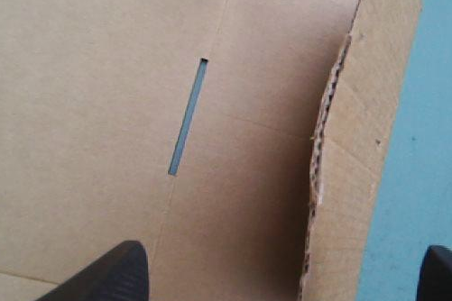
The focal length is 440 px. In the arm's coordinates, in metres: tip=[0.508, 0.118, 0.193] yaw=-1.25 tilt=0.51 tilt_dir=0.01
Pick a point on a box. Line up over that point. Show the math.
Box: pixel (195, 110)
Spot straight below the gripper: (246, 245)
Offset right in the image ≈ -0.027 m
Offset up in the image ≈ 0.067 m
Image right, in the arm's axes = (cos(yaw), sin(yaw)) = (cos(-1.25), sin(-1.25)) = (0.315, -0.949)
Image up, in the arm's axes = (-sin(yaw), cos(yaw)) = (0.949, 0.315)
Move = offset right × image right + offset up × image up = -0.027 × (0.315, -0.949) + 0.067 × (0.949, 0.315) = (0.055, 0.047) m
New position = tip + move = (0.508, 0.118) + (0.055, 0.047) = (0.563, 0.165) m
Length of the move = √(0.055² + 0.047²) = 0.072 m
Already lined up (within 0.02 m)? 0.072 ≥ 0.02, so no
